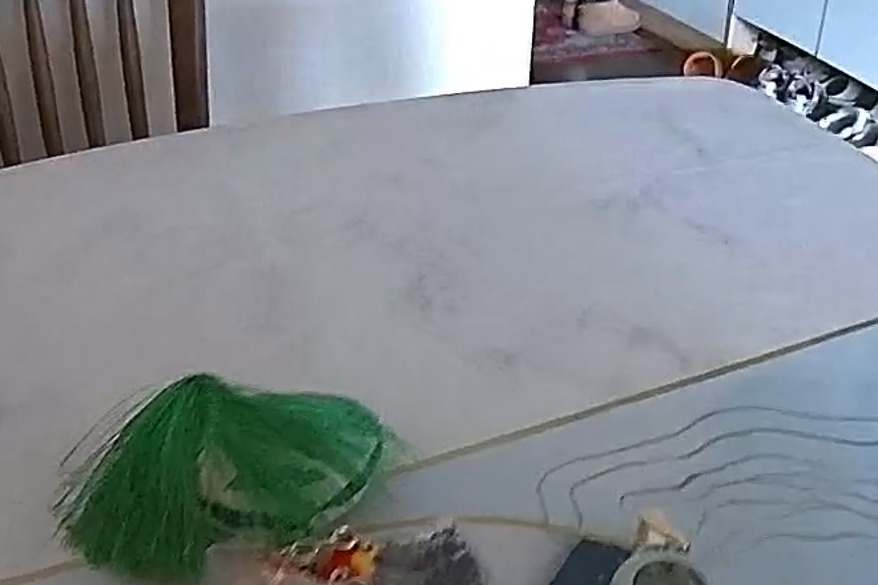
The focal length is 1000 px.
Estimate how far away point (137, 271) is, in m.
0.457
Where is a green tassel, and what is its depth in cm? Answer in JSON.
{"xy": [209, 460], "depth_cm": 30.6}
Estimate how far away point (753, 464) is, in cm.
36.0
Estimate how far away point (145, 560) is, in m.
0.307
